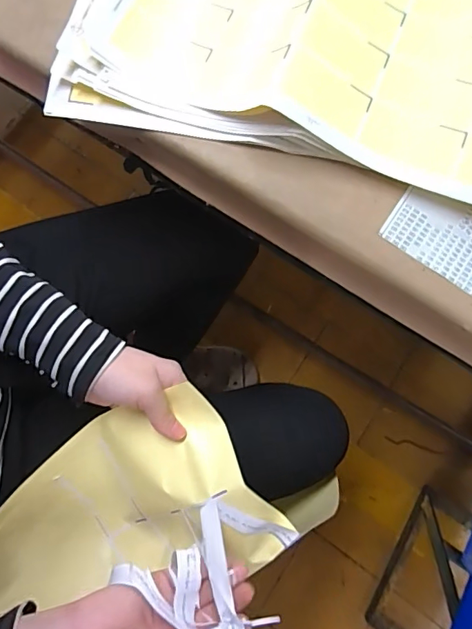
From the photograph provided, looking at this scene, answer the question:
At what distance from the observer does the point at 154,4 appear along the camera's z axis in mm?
380

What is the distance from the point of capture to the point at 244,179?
1.240 feet

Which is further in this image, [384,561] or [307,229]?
[384,561]

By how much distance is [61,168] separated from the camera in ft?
3.743

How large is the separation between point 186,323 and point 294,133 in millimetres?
400

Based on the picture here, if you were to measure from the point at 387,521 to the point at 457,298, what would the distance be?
2.651 feet

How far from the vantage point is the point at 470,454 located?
109.5cm

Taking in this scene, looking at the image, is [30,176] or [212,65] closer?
[212,65]

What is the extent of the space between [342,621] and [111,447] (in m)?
0.838

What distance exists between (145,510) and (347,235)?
0.967ft

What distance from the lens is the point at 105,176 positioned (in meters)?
1.150

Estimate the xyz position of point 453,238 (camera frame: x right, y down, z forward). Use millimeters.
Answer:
(177, -65, 371)

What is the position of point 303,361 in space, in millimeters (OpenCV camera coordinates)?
(155, 95, 1075)

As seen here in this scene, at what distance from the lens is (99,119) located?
1.263ft

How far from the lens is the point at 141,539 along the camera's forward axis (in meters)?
0.438

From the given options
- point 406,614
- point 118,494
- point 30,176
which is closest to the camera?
point 118,494

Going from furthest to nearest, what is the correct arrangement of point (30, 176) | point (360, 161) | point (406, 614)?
1. point (30, 176)
2. point (406, 614)
3. point (360, 161)

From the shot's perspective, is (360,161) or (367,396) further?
(367,396)

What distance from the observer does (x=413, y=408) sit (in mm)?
920

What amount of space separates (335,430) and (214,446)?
0.230 meters

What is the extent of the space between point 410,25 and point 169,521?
48.1 cm

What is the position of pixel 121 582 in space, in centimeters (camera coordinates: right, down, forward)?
(-8.3, 19.0, 36.0)

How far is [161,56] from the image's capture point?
0.376 meters
